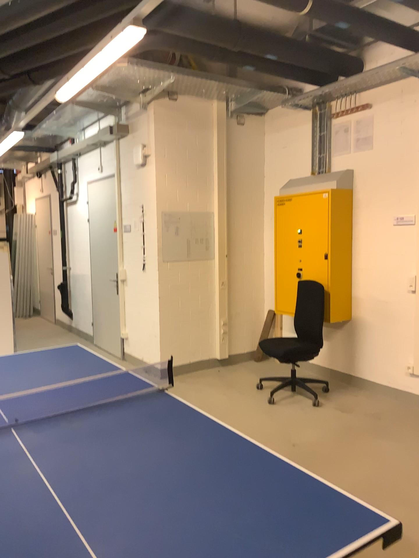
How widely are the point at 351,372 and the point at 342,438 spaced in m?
1.32

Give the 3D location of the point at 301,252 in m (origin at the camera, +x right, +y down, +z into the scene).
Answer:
(0.95, -0.21, 4.77)

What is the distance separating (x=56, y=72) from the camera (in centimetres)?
388

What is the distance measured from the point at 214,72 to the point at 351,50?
47.2 inches

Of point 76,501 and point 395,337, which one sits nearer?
point 76,501

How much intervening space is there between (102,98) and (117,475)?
396 centimetres

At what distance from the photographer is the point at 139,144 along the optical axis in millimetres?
4906

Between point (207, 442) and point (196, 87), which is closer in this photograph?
point (207, 442)

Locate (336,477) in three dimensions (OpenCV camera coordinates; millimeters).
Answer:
(816, 1310, 2979)

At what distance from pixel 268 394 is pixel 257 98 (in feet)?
10.0

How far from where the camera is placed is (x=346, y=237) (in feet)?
15.2

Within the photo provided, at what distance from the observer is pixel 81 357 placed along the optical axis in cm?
317

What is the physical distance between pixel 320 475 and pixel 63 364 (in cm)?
182

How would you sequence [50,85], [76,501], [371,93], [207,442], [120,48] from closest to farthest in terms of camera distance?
[76,501], [207,442], [120,48], [50,85], [371,93]

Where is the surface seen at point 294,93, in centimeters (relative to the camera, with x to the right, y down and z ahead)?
(88, -184, 477)

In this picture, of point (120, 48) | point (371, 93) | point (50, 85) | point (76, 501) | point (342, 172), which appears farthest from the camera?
point (342, 172)

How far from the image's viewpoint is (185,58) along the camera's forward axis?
3834 millimetres

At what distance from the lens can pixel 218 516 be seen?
4.42ft

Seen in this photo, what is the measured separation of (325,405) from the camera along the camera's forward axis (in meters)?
4.24

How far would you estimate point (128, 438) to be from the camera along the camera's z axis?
6.15 ft

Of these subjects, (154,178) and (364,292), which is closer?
(364,292)

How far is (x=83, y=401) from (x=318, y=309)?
9.32 feet

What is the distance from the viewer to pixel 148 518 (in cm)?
134
